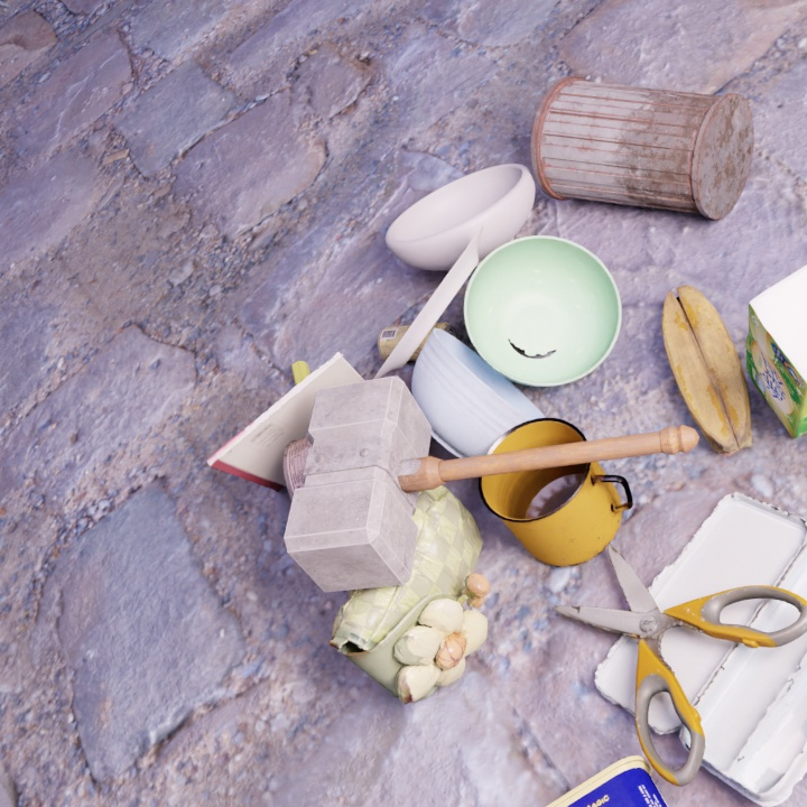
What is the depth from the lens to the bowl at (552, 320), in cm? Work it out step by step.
Opposite edges: (463, 311), (621, 311)
Physical size across the view ≈ 15.5 cm
Size in the image = 621 - 463 = 158 px
Focal length ≈ 1030 px
Depth = focal length × physical size / size in the image = 1030 × 15.5 / 158 = 101.0 cm
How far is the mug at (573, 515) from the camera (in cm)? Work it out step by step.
Opposite edges: (503, 436), (606, 547)
Physical size across the view ≈ 13.0 cm
Size in the image = √((606 - 503)² + (547 - 436)²) = 151 px
Depth = focal length × physical size / size in the image = 1030 × 13.0 / 151 = 88.7 cm
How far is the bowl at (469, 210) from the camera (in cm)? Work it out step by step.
Opposite edges: (390, 250), (534, 179)
Physical size across the view ≈ 17.7 cm
Size in the image = √((534 - 390)² + (250 - 179)²) = 161 px
Depth = focal length × physical size / size in the image = 1030 × 17.7 / 161 = 113.2 cm
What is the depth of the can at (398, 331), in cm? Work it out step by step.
Opposite edges: (377, 338), (455, 332)
Physical size across the view ≈ 8.4 cm
Size in the image = √((455 - 377)² + (338 - 332)²) = 78 px
Depth = focal length × physical size / size in the image = 1030 × 8.4 / 78 = 110.9 cm
